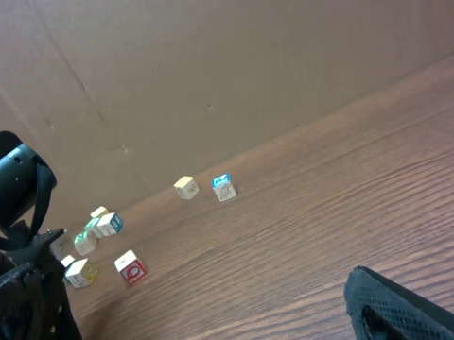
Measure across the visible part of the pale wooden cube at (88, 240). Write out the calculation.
Physical size ≈ 4.1 cm
Opposite edges: (75, 247), (96, 237)
Apparent size = √((96 − 75)² + (247 − 237)²) = 23 px
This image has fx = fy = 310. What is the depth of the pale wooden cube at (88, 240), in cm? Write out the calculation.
Depth = focal length × physical size / apparent size = 310 × 4.1 / 23 = 55.3 cm
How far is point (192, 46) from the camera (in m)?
0.549
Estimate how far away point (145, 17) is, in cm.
52.7
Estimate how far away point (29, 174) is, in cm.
25.7
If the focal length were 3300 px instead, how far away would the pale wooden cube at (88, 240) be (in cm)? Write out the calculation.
Depth = focal length × physical size / apparent size = 3300 × 4.1 / 23 = 588.3 cm
